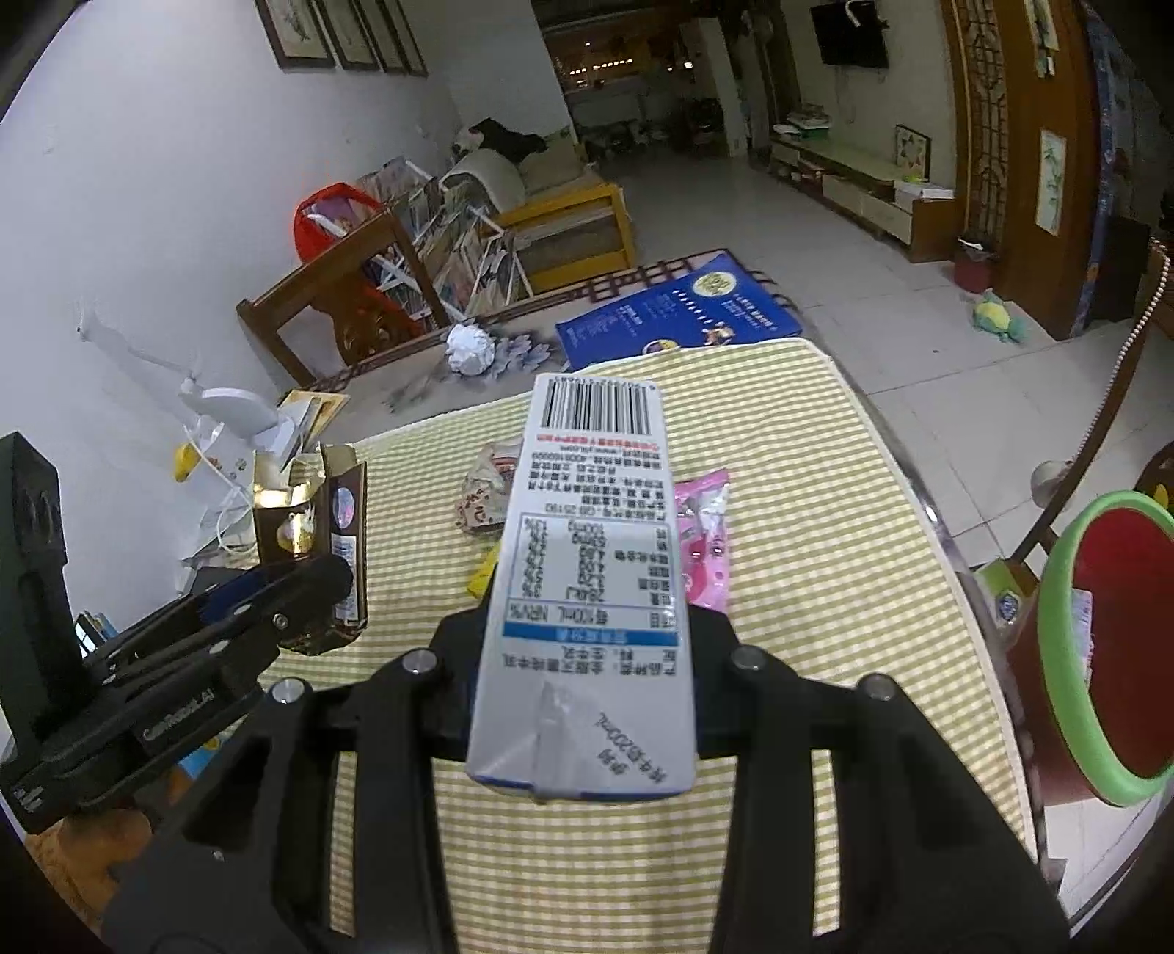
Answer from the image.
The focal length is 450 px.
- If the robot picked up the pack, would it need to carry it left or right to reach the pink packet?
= right
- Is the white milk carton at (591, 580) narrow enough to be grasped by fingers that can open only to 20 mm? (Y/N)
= N
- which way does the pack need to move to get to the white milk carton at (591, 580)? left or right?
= right
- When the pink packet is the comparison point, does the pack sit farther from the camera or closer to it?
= closer
